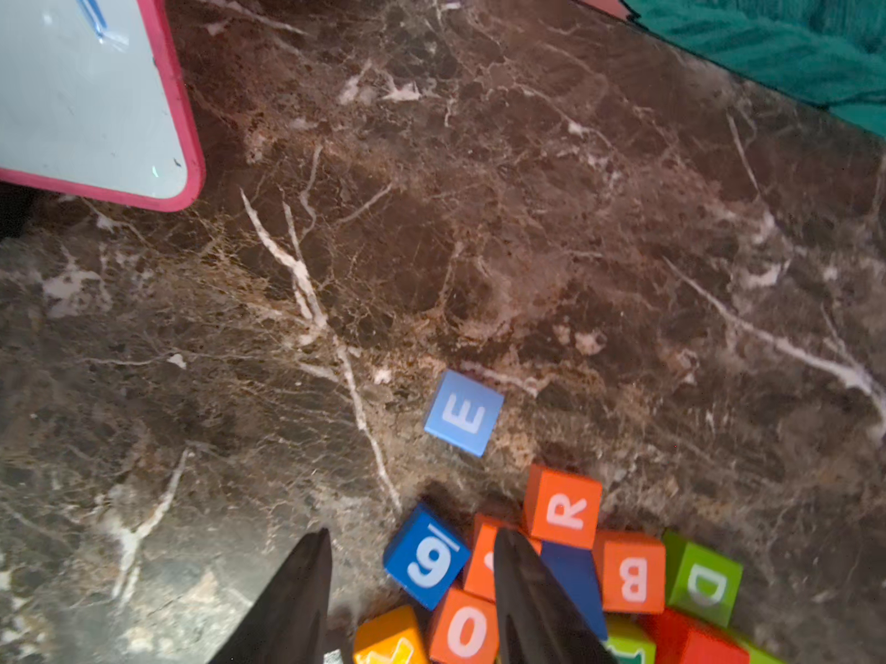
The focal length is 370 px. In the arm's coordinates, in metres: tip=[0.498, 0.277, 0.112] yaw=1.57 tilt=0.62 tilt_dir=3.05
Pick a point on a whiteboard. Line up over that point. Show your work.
Whiteboard: pixel (30, 93)
Going straight down, the gripper lands at: (396, 480)
Error right in the image ≈ -0.141 m
Error up in the image ≈ 0.141 m
Image right, in the arm's axes = (cos(yaw), sin(yaw)) = (cos(1.57), sin(1.57)) = (0.001, 1.000)
Image up, in the arm's axes = (-sin(yaw), cos(yaw)) = (-1.000, 0.001)
Move = error right · image right + error up · image up = -0.141 · (0.001, 1.000) + 0.141 · (-1.000, 0.001) = (-0.141, -0.141) m
Goal = tip + move = (0.498, 0.277) + (-0.141, -0.141) = (0.357, 0.136) m
Length of the move = √((-0.141)² + (-0.141)²) = 0.199 m
Lined up already (within 0.02 m)? 0.199 ≥ 0.02, so no
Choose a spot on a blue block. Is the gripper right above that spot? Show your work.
Blue block: pixel (465, 409)
Going straight down, the gripper lands at: (396, 480)
Error right in the image ≈ 0.032 m
Error up in the image ≈ 0.033 m
Image right, in the arm's axes = (cos(yaw), sin(yaw)) = (cos(1.57), sin(1.57)) = (0.001, 1.000)
Image up, in the arm's axes = (-sin(yaw), cos(yaw)) = (-1.000, 0.001)
Move = error right · image right + error up · image up = 0.032 · (0.001, 1.000) + 0.033 · (-1.000, 0.001) = (-0.033, 0.032) m
Goal = tip + move = (0.498, 0.277) + (-0.033, 0.032) = (0.465, 0.309) m
Length of the move = √((-0.033)² + 0.032²) = 0.046 m
Lined up (within 0.02 m)? 0.046 ≥ 0.02, so no
